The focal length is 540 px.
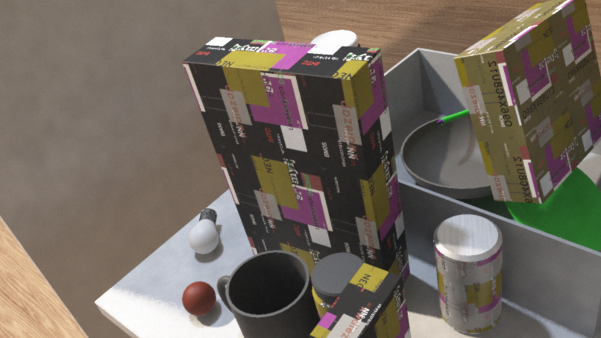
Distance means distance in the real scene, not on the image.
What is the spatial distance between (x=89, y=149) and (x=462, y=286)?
0.617 meters

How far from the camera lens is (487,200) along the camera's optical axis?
74.3 centimetres

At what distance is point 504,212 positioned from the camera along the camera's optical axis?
0.718 meters

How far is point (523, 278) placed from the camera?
0.576m

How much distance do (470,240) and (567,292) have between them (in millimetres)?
113

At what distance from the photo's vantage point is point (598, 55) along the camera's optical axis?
2.474 meters

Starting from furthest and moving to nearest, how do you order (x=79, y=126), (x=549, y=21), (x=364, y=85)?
(x=79, y=126) > (x=549, y=21) > (x=364, y=85)

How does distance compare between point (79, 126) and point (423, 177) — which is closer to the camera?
point (423, 177)

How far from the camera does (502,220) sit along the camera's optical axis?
54.8 cm

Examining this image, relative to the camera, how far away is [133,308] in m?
0.725

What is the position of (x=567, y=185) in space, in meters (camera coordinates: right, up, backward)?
(0.342, -0.021, -0.696)

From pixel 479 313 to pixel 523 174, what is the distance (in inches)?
6.26

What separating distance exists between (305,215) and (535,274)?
251mm

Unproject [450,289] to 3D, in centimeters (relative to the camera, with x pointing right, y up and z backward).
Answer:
(15.4, -12.3, -55.5)

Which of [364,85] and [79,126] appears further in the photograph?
[79,126]

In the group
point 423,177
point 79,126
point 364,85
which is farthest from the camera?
point 79,126

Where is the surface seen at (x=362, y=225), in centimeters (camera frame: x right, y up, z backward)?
(6.6, -6.0, -57.2)

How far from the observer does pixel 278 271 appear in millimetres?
618

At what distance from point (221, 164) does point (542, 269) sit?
371 mm

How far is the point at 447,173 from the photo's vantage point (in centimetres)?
79.9

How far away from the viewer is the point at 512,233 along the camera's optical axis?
0.549 meters

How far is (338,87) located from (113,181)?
1.881 ft

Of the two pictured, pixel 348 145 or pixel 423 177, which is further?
pixel 423 177
